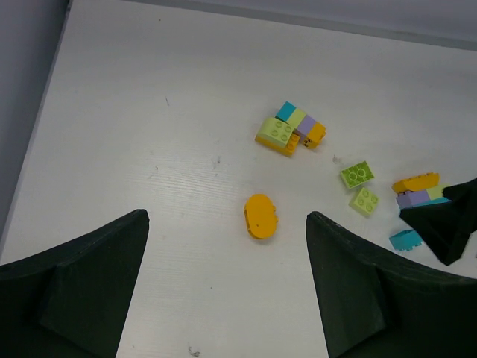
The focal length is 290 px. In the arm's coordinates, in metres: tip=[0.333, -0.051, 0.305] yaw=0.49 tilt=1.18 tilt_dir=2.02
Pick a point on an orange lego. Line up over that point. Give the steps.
Orange lego: at (261, 218)
Going straight down, the gripper lands at: (210, 252)
Gap right in the image ≈ 0.068 m
Gap up in the image ≈ 0.047 m
Image right, in the arm's axes = (cos(yaw), sin(yaw)) = (cos(0.49), sin(0.49)) = (0.882, 0.471)
Image up, in the arm's axes = (-sin(yaw), cos(yaw)) = (-0.471, 0.882)
Move = gap right × image right + gap up × image up = 0.068 × (0.882, 0.471) + 0.047 × (-0.471, 0.882) = (0.038, 0.073) m
Target = tip + move = (0.333, -0.051) + (0.038, 0.073) = (0.371, 0.022) m
Distance to move = √(0.038² + 0.073²) = 0.082 m
Already lined up (within 0.02 m)? 0.082 ≥ 0.02, so no
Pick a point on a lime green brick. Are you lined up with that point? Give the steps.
Lime green brick: at (365, 201)
Going straight down, the gripper lands at: (210, 252)
Gap right in the image ≈ 0.232 m
Gap up in the image ≈ 0.077 m
Image right, in the arm's axes = (cos(yaw), sin(yaw)) = (cos(0.49), sin(0.49)) = (0.882, 0.471)
Image up, in the arm's axes = (-sin(yaw), cos(yaw)) = (-0.471, 0.882)
Move = gap right × image right + gap up × image up = 0.232 × (0.882, 0.471) + 0.077 × (-0.471, 0.882) = (0.168, 0.177) m
Target = tip + move = (0.333, -0.051) + (0.168, 0.177) = (0.501, 0.126) m
Distance to move = √(0.168² + 0.177²) = 0.244 m
Lined up (within 0.02 m)? 0.244 ≥ 0.02, so no
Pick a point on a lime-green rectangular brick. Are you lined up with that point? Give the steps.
Lime-green rectangular brick: at (356, 174)
Going straight down, the gripper lands at: (210, 252)
Gap right in the image ≈ 0.221 m
Gap up in the image ≈ 0.119 m
Image right, in the arm's axes = (cos(yaw), sin(yaw)) = (cos(0.49), sin(0.49)) = (0.882, 0.471)
Image up, in the arm's axes = (-sin(yaw), cos(yaw)) = (-0.471, 0.882)
Move = gap right × image right + gap up × image up = 0.221 × (0.882, 0.471) + 0.119 × (-0.471, 0.882) = (0.139, 0.209) m
Target = tip + move = (0.333, -0.051) + (0.139, 0.209) = (0.472, 0.158) m
Distance to move = √(0.139² + 0.209²) = 0.251 m
Lined up (within 0.02 m)? 0.251 ≥ 0.02, so no
